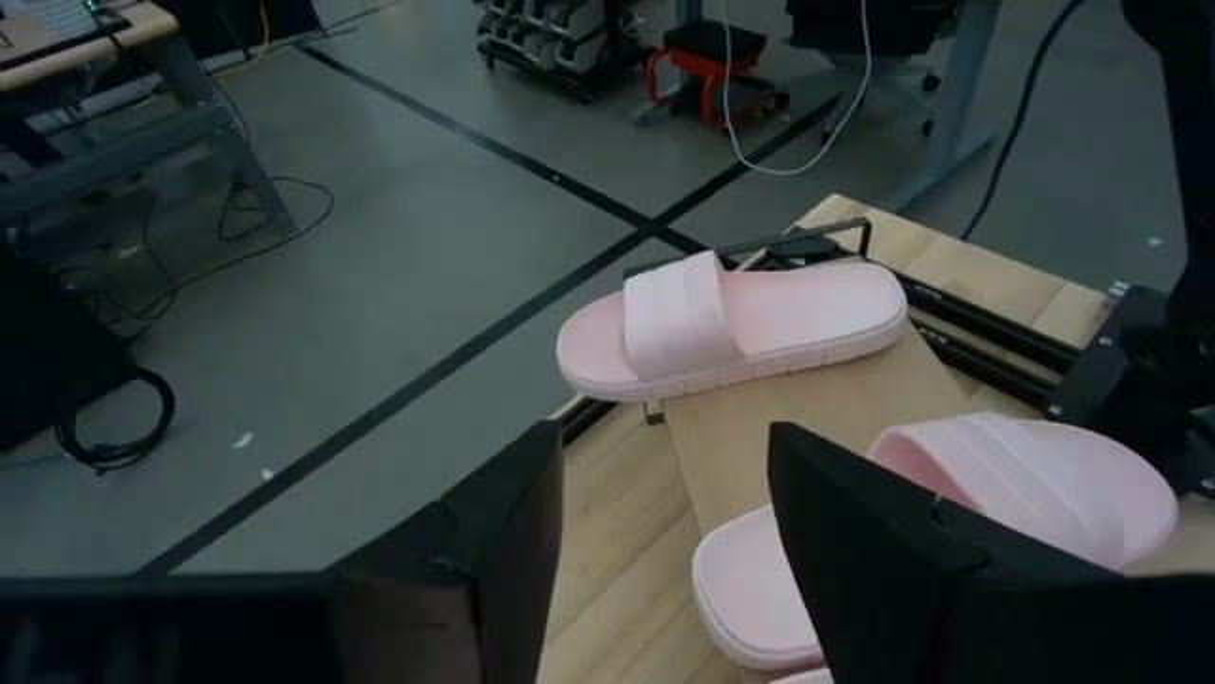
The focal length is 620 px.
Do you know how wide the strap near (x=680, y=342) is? 6.8 cm
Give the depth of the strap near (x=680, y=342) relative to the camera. 40.0 cm
